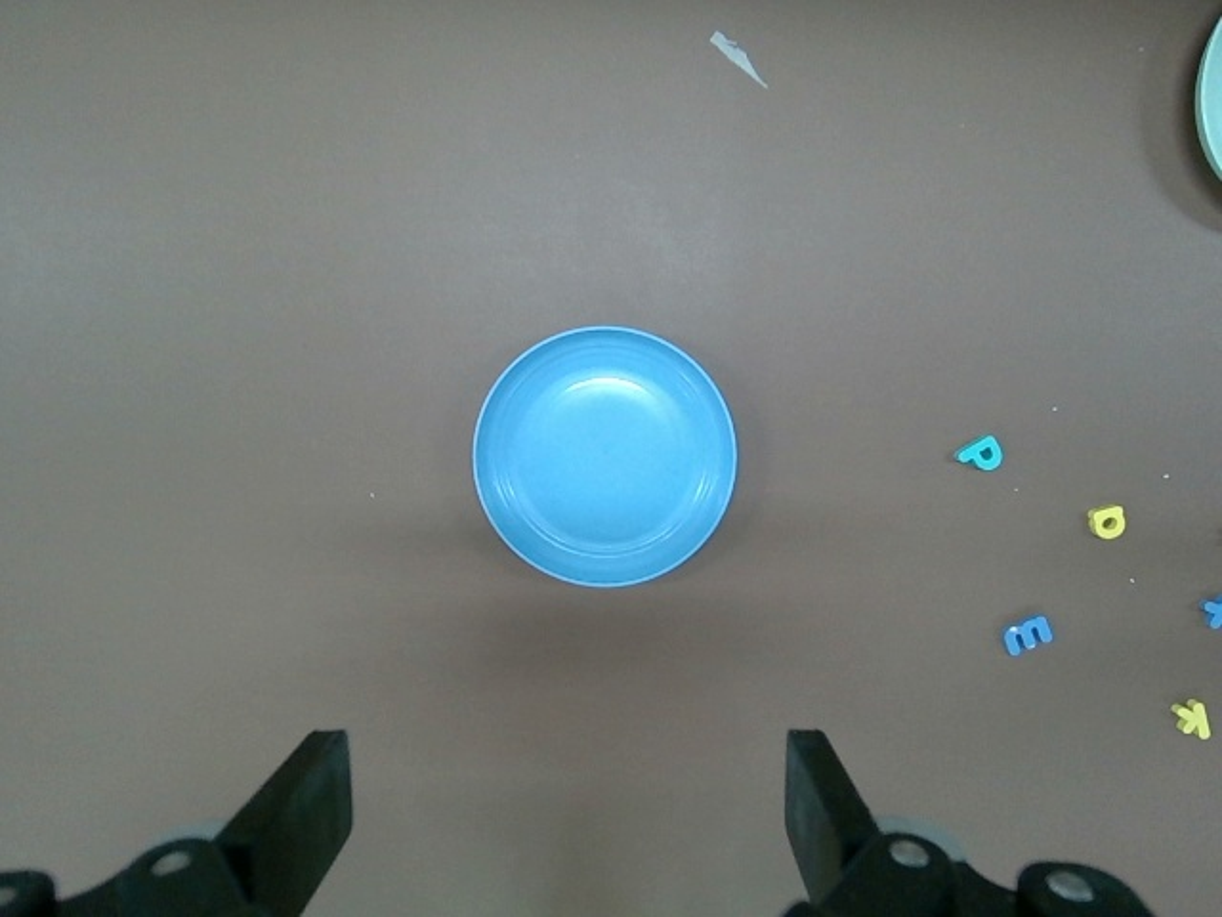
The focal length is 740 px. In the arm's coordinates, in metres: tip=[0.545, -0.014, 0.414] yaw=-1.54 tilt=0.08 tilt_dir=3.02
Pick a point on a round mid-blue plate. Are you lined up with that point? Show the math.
Round mid-blue plate: at (604, 459)
Spot straight below the gripper: (610, 455)
Error right in the picture ≈ -0.005 m
Error up in the picture ≈ -0.003 m
Picture right, in the arm's axes = (cos(yaw), sin(yaw)) = (cos(-1.54), sin(-1.54)) = (0.031, -1.000)
Picture up, in the arm's axes = (-sin(yaw), cos(yaw)) = (1.000, 0.031)
Move = error right · picture right + error up · picture up = -0.005 · (0.031, -1.000) + (-0.003) · (1.000, 0.031) = (-0.003, 0.005) m
New position = tip + move = (0.545, -0.014) + (-0.003, 0.005) = (0.542, -0.009) m
Length of the move = √((-0.003)² + 0.005²) = 0.006 m
Lined up (within 0.02 m)? 0.006 < 0.02, so yes
